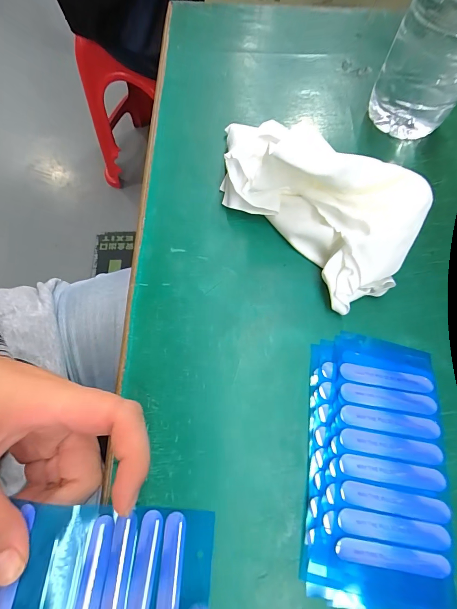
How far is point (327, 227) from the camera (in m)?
0.171
